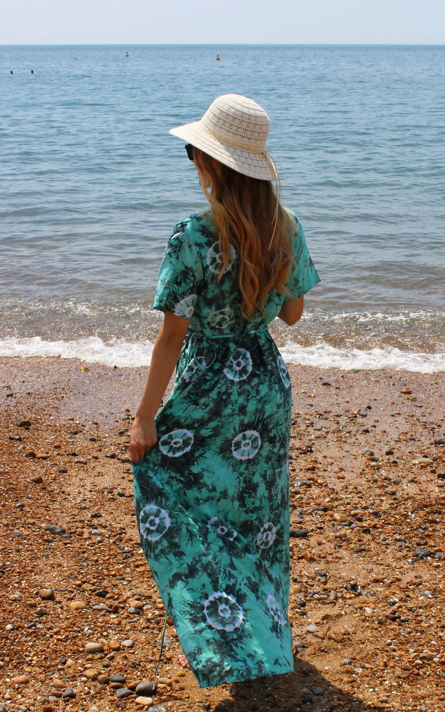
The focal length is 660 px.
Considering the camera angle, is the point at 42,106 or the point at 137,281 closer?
the point at 137,281

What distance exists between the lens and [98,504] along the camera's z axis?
388cm

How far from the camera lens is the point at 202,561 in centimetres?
224

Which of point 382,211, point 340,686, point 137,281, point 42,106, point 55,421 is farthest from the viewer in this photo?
point 42,106

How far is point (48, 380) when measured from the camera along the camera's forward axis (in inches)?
232

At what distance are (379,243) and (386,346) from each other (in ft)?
14.3

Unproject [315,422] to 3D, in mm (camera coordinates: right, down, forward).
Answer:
(724, 518, 5129)

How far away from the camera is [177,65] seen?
7675 cm

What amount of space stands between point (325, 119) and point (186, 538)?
86.9 feet

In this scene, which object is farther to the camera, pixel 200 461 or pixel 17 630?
pixel 17 630

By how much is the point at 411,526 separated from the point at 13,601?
7.13ft

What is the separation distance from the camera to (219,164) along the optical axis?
2.18m

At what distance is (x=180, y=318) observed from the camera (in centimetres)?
222

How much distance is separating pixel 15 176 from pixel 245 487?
1558cm

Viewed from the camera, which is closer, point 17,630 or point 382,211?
point 17,630

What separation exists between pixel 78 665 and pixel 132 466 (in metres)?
0.99

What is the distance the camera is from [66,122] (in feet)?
86.0

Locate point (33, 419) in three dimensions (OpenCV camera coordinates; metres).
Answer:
(-1.44, 0.49, 5.04)

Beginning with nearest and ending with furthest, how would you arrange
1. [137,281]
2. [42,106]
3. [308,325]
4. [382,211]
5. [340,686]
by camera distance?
[340,686], [308,325], [137,281], [382,211], [42,106]

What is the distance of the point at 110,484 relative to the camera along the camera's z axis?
412 centimetres

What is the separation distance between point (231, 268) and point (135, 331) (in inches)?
210

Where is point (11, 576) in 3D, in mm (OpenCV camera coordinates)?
(-1024, 1071, 3193)

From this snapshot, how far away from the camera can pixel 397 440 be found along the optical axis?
484cm
